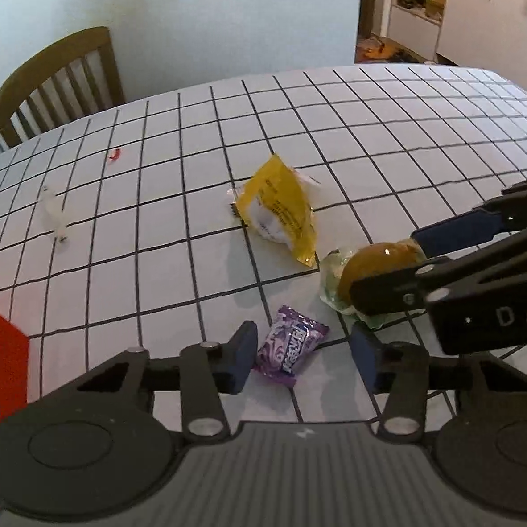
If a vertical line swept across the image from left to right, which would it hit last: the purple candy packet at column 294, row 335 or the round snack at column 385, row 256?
the round snack
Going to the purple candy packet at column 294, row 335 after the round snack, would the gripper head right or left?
left
